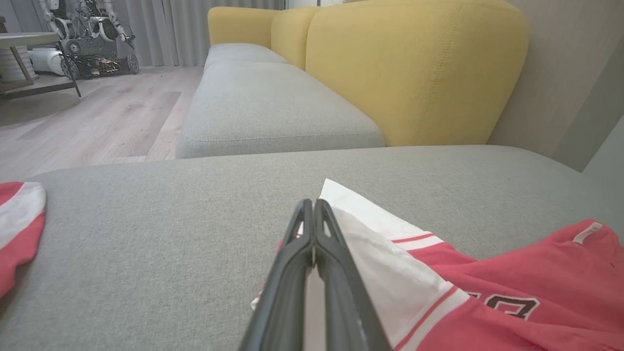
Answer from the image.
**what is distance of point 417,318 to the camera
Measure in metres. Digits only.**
0.159

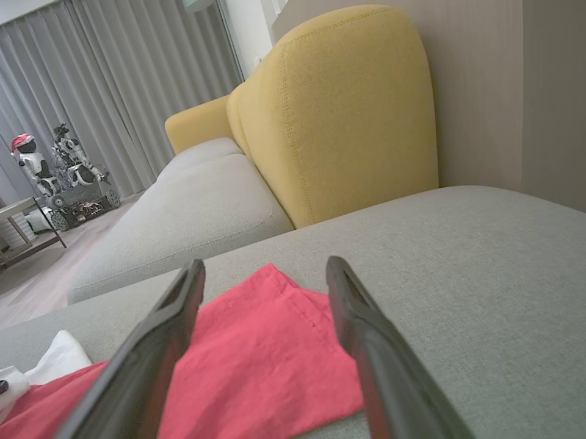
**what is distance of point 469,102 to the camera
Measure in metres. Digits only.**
0.559

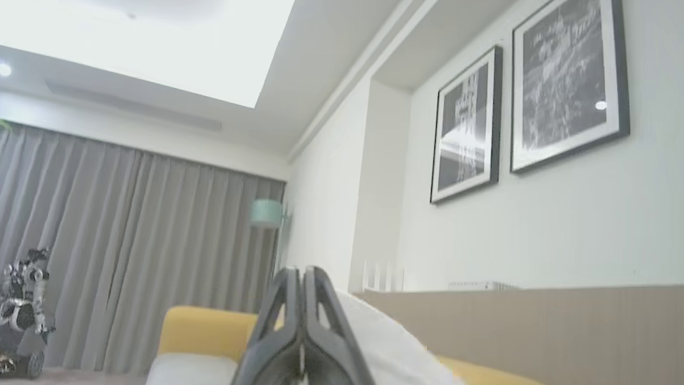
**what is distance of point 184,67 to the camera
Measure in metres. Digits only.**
3.087

